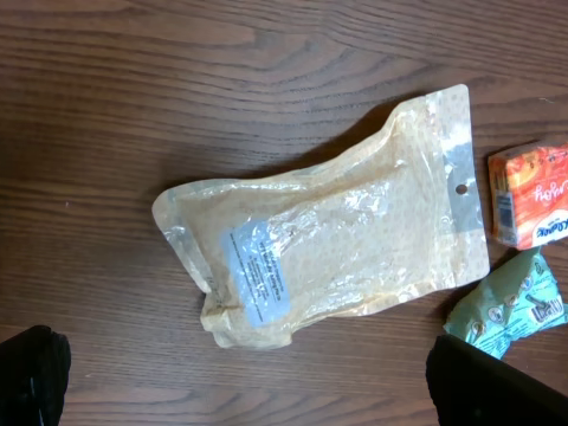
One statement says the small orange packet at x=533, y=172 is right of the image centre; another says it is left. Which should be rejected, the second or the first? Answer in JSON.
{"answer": "the second"}
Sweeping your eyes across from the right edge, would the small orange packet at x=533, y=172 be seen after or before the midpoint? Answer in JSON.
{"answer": "before"}
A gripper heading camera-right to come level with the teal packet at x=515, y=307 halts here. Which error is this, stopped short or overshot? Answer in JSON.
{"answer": "stopped short"}
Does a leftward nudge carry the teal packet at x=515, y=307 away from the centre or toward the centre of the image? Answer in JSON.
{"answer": "toward the centre"}
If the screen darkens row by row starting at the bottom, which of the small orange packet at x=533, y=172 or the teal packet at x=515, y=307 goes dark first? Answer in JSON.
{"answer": "the teal packet"}
